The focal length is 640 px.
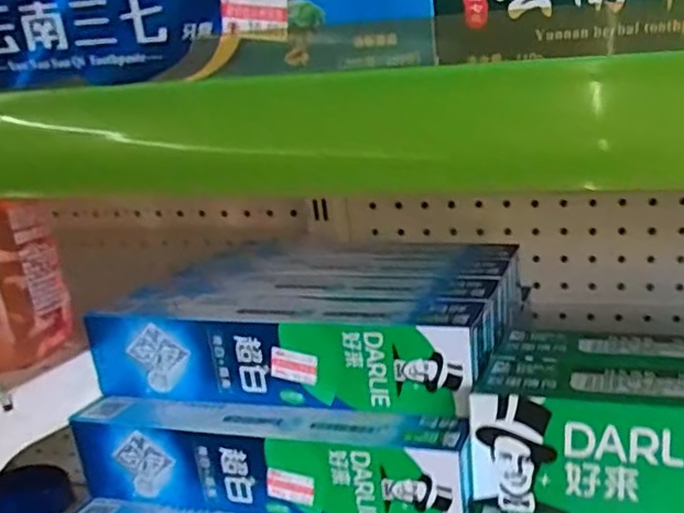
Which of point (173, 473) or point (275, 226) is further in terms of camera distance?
point (275, 226)

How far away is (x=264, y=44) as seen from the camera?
22.5cm

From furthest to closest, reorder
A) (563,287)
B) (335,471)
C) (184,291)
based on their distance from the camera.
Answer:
(563,287) > (184,291) > (335,471)

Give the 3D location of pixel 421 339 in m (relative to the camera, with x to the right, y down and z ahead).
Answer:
(0.037, 0.038, 0.285)

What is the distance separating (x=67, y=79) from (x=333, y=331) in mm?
140

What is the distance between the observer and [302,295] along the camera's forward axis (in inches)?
13.65

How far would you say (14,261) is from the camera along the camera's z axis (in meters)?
0.340

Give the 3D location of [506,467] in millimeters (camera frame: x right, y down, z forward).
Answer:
(72, 94, 270)

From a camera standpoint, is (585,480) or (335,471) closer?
(585,480)

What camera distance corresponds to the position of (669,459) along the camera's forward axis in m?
0.237

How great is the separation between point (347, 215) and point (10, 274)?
1.014ft

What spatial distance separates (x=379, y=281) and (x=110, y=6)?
17.7 centimetres

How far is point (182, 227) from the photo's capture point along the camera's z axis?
69.2 centimetres

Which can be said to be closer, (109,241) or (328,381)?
(328,381)

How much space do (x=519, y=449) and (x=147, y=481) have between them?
18.7 cm

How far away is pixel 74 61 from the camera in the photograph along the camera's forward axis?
0.253m

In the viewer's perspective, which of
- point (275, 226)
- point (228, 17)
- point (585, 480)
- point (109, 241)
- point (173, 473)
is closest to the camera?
point (228, 17)

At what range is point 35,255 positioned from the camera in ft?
1.126

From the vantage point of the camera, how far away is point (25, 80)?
0.262 meters

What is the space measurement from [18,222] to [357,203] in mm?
317

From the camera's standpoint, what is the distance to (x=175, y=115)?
0.243 meters

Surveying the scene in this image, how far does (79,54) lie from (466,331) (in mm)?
177

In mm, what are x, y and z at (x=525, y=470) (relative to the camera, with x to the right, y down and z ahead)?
(80, 94, 266)
